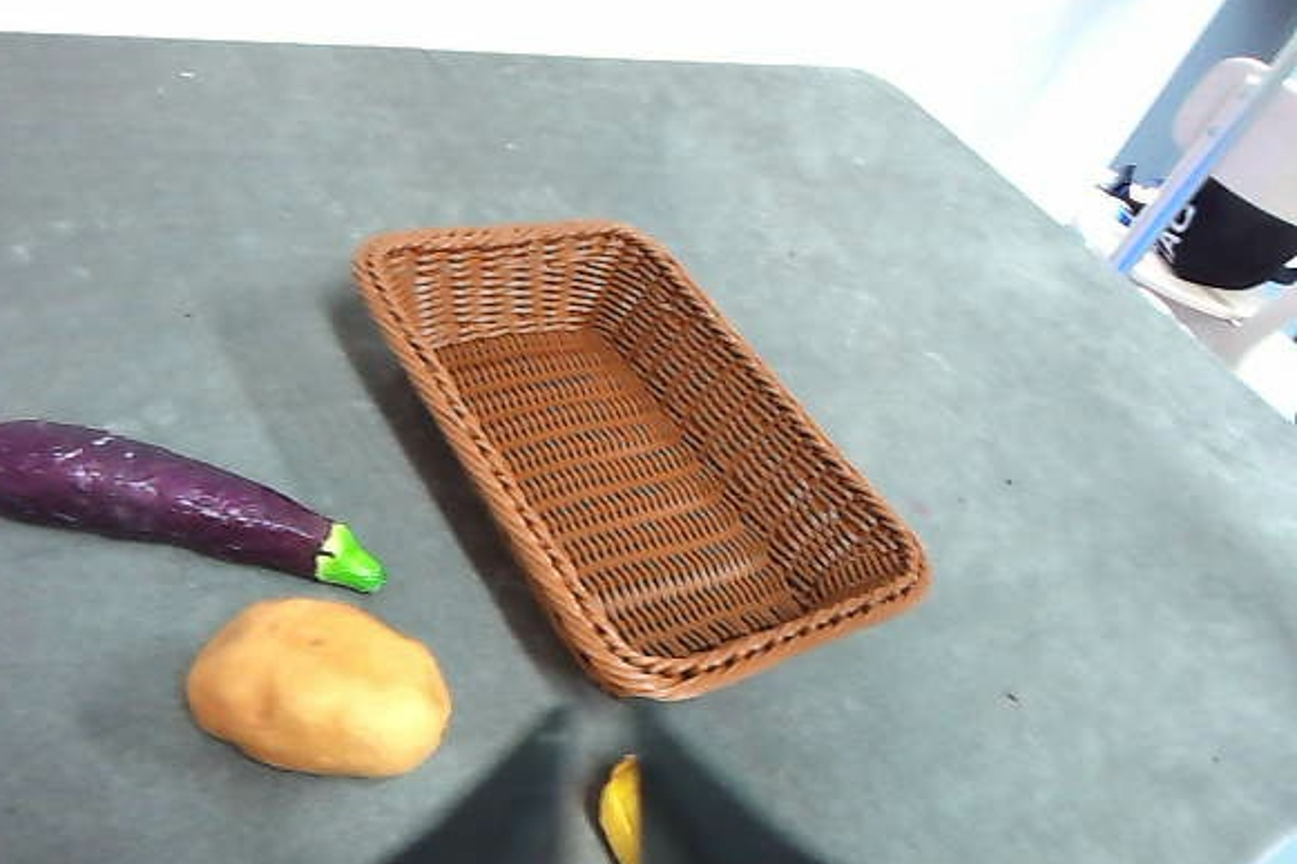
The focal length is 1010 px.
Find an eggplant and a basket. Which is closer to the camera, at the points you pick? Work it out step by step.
Eggplant: at (30, 469), depth ≈ 39.9 cm
Basket: at (695, 532), depth ≈ 54.1 cm
Comparison: 39.9 < 54.1
Answer: eggplant
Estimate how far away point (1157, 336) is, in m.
0.900
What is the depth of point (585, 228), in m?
0.601
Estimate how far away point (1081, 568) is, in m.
0.635
